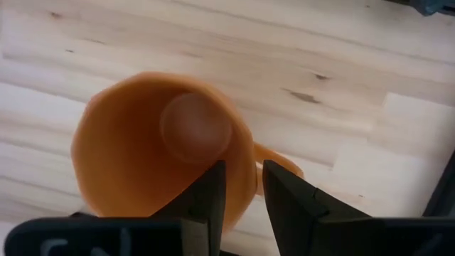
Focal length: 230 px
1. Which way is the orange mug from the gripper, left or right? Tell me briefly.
In the photo, the orange mug is found to the left of the gripper.
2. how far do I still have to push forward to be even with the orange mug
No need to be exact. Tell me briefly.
The along-axis distance from the fingertips to the orange mug works out to 85 mm.
